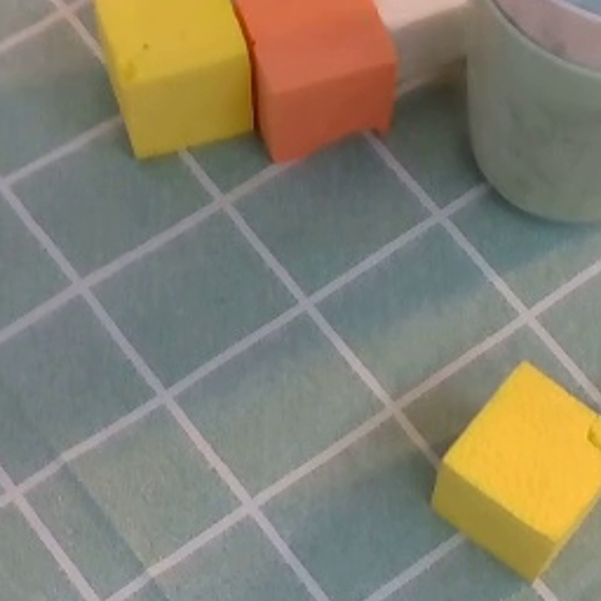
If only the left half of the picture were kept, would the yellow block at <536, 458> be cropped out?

Yes.

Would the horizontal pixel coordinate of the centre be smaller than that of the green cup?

Yes.

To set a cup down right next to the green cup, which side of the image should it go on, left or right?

Right.

